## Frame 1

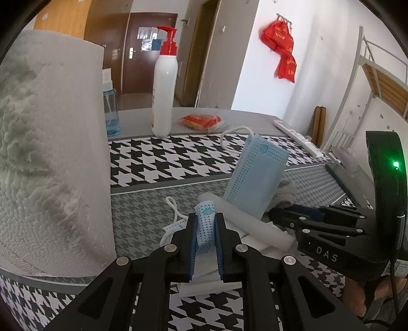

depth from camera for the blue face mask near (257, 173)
13 cm
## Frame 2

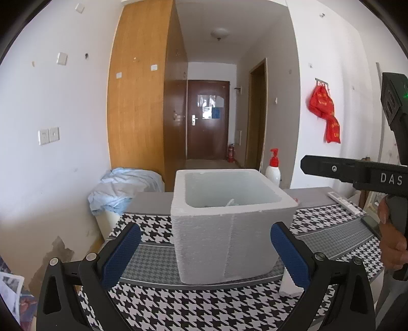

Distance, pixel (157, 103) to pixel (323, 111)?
155 cm
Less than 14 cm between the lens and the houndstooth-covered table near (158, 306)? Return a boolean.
False
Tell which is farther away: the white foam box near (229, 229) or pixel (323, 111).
Pixel (323, 111)
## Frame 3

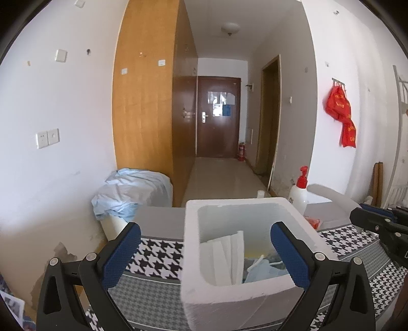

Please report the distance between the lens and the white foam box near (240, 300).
9 cm
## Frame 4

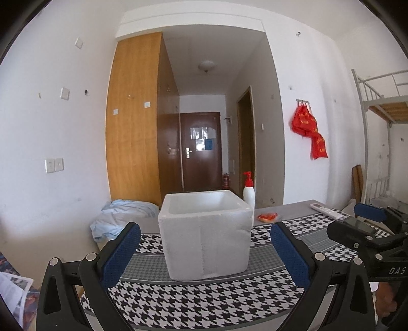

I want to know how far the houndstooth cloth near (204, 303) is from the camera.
21 cm
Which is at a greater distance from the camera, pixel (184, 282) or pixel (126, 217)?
Pixel (126, 217)
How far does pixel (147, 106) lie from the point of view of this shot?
142 cm
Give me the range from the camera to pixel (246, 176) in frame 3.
277 cm
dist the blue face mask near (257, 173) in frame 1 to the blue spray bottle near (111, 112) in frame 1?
26 cm
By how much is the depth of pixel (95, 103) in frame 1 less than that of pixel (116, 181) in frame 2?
113 cm
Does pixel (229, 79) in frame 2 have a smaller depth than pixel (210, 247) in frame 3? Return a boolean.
False
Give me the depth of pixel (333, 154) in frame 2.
134 cm
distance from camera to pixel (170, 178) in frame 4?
218 cm
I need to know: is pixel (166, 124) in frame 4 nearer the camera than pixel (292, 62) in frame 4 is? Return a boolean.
False
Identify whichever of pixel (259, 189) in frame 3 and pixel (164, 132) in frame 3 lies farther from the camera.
Pixel (259, 189) in frame 3
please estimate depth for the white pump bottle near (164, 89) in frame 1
22 cm
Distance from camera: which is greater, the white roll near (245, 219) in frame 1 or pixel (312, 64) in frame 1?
Pixel (312, 64) in frame 1
